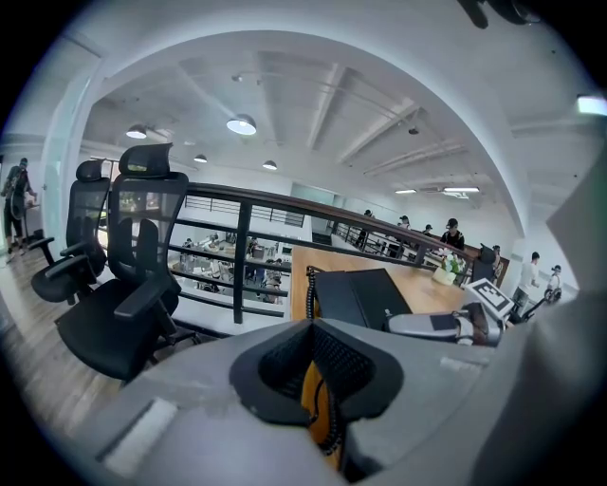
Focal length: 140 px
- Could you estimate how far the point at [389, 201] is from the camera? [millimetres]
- Around 5063mm
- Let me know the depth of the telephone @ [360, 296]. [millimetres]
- Around 186mm
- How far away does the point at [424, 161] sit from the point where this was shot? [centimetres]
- Around 285.1cm
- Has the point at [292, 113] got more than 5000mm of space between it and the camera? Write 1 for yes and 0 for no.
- 0
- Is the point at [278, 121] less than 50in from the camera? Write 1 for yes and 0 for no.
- 0
